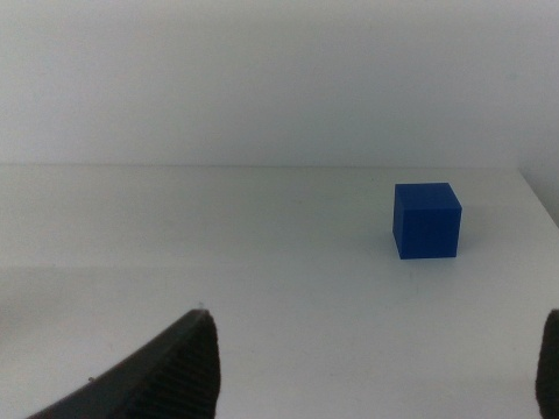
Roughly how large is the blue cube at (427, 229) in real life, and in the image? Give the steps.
Actual size ≈ 6.7 cm
Edges: (427, 184), (427, 257)
Apparent size = 257 − 184 = 73 px
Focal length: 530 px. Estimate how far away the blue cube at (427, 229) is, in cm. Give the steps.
Distance from the camera = focal length × actual size / apparent size = 530 × 6.7 / 73 = 48.6 cm
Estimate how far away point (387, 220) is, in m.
0.54
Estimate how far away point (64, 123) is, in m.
0.63
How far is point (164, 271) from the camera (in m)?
0.44
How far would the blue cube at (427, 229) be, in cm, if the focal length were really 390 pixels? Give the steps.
Distance from the camera = focal length × actual size / apparent size = 390 × 6.7 / 73 = 35.8 cm
